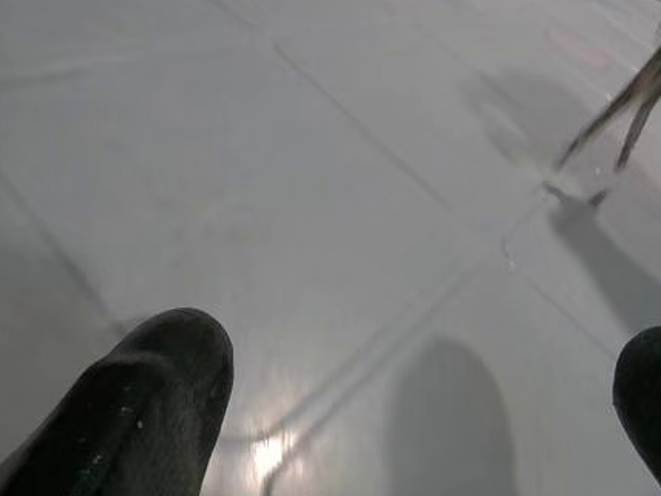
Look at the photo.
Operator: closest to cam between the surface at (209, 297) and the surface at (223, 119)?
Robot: The surface at (209, 297) is nearer.
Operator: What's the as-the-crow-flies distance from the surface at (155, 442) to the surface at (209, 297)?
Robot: The distance is about 58 mm.
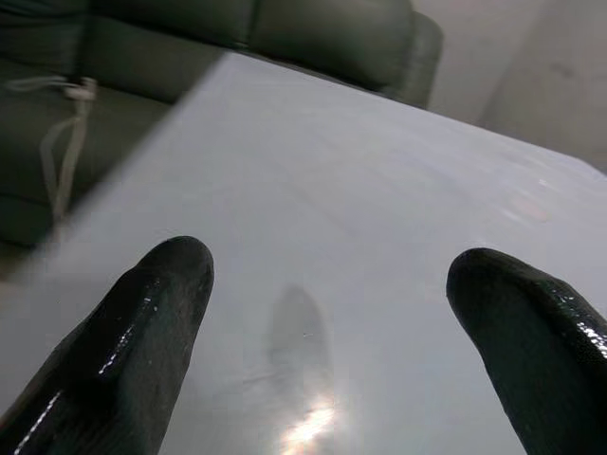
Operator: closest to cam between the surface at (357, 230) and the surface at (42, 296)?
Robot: The surface at (42, 296) is nearer.
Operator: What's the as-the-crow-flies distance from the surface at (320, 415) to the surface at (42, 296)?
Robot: The distance is about 118 mm.
